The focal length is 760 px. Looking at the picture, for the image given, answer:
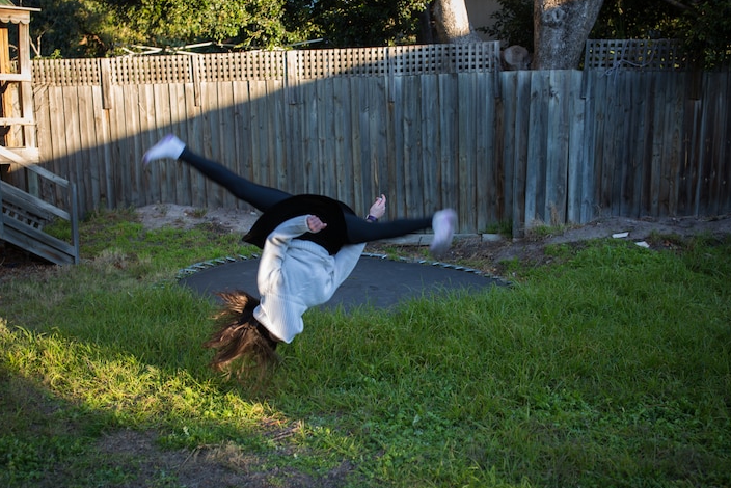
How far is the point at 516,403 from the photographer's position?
435 centimetres

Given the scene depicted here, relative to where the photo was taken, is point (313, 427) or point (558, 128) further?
point (558, 128)

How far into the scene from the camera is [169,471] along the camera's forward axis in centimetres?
373

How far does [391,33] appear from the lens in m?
12.5

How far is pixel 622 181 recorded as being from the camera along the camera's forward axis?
28.0ft

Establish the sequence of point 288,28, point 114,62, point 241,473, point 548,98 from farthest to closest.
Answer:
point 288,28 > point 114,62 > point 548,98 > point 241,473

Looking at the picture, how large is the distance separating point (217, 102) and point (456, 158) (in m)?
3.15

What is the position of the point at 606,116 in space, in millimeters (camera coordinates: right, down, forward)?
(2682, -1412, 8427)

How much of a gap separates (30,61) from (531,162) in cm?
674

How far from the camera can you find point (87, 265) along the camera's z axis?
792 cm

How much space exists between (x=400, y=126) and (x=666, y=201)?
124 inches

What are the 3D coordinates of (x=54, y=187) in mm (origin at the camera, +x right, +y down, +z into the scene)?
(-4395, -798, 10816)

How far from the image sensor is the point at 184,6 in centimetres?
1111

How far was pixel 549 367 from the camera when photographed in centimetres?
476

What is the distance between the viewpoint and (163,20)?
11.4 meters

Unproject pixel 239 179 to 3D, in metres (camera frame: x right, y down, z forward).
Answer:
(-0.66, -0.34, 3.99)

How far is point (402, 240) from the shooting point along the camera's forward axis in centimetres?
905

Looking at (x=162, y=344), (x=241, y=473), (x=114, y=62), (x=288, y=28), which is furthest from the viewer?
(x=288, y=28)

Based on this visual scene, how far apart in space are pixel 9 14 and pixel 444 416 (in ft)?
27.8

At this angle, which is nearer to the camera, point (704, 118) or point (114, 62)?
point (704, 118)

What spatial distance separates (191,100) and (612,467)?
7696 millimetres

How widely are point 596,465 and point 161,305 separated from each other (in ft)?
12.0

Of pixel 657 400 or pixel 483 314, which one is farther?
pixel 483 314
